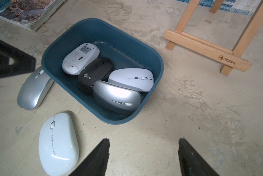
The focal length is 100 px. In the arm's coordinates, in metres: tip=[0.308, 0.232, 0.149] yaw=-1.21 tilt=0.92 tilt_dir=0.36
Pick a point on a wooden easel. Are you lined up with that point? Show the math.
Wooden easel: pixel (205, 46)
Spot straight below the gripper: (144, 142)
Error right in the image ≈ 0.134 m
Error up in the image ≈ 0.180 m
Image right, in the arm's axes = (cos(yaw), sin(yaw)) = (cos(-1.21), sin(-1.21)) = (0.353, -0.936)
Image up, in the arm's axes = (-sin(yaw), cos(yaw)) = (0.936, 0.353)
Move = error right * image right + error up * image up = 0.134 * (0.353, -0.936) + 0.180 * (0.936, 0.353) = (0.216, -0.062) m
Goal = tip + move = (0.308, 0.232) + (0.216, -0.062) = (0.524, 0.170) m
Distance to move = sqrt(0.216^2 + (-0.062)^2) = 0.225 m
Lined up (within 0.02 m)? 0.225 >= 0.02, so no
